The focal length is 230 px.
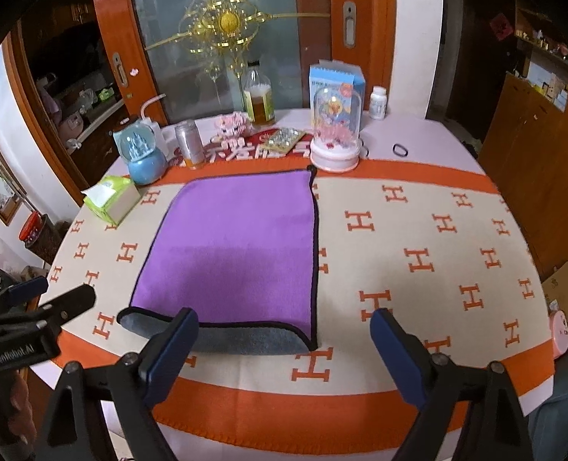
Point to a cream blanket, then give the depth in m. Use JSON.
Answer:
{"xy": [436, 257], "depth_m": 0.322}

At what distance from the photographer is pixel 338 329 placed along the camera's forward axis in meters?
0.27

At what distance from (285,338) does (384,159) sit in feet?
1.43

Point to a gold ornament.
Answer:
(226, 26)

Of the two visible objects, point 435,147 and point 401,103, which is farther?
point 401,103

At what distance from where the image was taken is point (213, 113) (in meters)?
0.77

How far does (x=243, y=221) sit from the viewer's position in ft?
1.28

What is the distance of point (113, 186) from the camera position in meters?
0.41

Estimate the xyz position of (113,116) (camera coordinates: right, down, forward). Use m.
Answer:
(-1.285, -0.894, 1.249)

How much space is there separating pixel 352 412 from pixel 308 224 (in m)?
0.29

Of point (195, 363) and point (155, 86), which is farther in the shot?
point (155, 86)

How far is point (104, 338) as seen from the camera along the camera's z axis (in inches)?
10.62

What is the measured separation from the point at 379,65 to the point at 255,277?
2.307 ft

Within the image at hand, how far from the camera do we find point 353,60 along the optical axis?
55.6 centimetres

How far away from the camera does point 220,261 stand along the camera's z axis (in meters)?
0.34

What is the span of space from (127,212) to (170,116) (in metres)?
0.51

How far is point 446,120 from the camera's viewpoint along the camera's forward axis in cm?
233.2

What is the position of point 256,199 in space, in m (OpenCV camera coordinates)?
(-0.049, -0.057, 0.417)

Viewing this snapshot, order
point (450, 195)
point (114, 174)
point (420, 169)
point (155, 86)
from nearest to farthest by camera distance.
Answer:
1. point (450, 195)
2. point (420, 169)
3. point (114, 174)
4. point (155, 86)
